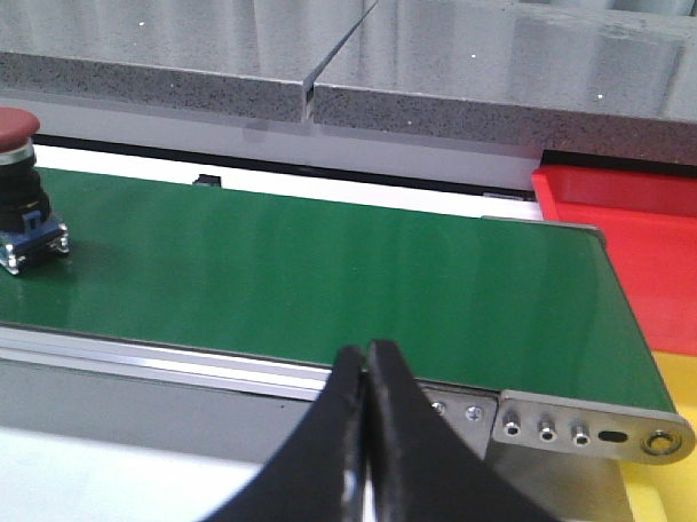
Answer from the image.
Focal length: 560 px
Query: which way to nudge the arm for the red button near <18, 124>, left or right
Result: left
Query: How far does the hand need to go straight ahead to be even with the red button near <18, 124>? Report lengths in inches.
Result: 6.3in
